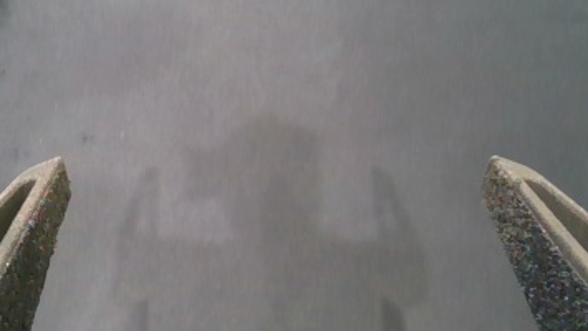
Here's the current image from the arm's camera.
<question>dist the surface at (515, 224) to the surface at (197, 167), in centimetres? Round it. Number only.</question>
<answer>16</answer>
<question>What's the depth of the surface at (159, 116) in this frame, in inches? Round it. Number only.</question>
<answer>10</answer>
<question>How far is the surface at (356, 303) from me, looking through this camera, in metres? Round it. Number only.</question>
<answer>0.23</answer>
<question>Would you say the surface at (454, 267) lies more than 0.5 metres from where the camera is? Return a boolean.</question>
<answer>False</answer>
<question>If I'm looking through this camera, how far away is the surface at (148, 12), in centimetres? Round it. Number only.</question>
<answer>27</answer>
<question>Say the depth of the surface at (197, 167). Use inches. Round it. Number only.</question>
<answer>10</answer>
